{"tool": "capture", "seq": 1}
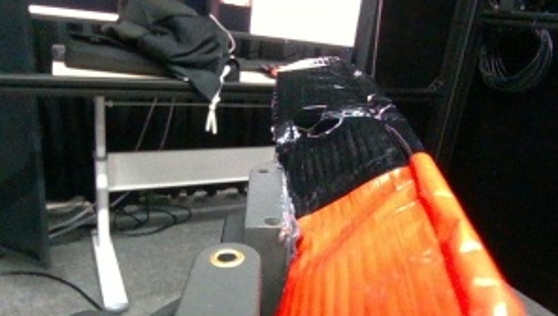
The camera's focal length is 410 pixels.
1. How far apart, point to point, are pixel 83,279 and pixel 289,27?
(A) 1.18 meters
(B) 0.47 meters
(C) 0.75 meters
A
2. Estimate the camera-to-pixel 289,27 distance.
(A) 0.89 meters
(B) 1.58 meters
B
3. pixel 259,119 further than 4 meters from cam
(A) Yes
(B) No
B
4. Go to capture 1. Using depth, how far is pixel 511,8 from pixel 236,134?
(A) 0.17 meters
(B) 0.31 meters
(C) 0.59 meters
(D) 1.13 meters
D
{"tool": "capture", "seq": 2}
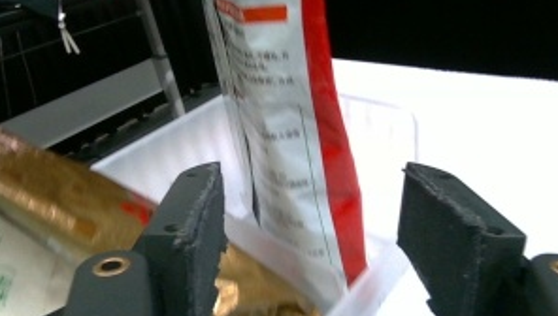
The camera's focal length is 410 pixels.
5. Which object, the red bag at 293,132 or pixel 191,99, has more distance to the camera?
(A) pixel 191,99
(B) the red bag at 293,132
A
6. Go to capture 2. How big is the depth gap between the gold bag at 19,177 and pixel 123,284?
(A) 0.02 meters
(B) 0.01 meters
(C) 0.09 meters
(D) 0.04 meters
C
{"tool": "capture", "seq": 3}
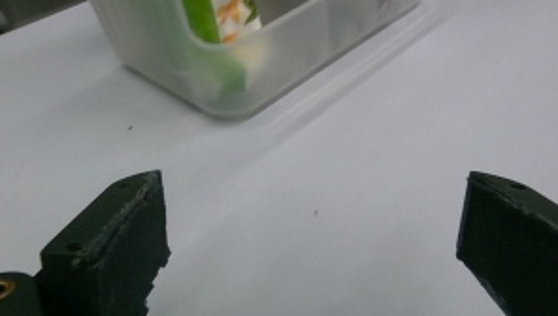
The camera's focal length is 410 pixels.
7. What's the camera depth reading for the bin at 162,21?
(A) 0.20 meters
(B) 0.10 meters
A
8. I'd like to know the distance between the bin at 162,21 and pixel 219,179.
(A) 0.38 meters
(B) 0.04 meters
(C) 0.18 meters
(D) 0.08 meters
D
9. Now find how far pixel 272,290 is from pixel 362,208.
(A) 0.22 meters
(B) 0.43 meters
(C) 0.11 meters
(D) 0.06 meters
D
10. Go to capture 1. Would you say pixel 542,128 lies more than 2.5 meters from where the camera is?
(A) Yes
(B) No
B
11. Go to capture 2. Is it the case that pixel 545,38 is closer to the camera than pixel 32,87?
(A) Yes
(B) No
A
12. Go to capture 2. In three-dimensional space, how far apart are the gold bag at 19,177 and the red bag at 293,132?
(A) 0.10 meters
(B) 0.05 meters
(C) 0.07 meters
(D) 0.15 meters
A
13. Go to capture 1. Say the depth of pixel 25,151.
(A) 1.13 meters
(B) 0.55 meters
A
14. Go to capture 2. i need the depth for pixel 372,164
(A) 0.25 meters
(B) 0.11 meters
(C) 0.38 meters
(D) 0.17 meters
A
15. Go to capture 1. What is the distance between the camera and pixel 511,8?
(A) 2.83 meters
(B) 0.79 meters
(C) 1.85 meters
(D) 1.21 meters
D
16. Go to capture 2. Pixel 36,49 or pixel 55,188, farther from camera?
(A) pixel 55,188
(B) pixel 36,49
B
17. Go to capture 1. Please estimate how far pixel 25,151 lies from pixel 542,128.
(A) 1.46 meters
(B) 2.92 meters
A
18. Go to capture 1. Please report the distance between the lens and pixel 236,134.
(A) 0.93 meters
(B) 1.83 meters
B
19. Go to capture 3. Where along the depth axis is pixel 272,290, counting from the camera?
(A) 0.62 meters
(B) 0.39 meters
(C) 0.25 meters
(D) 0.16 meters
D
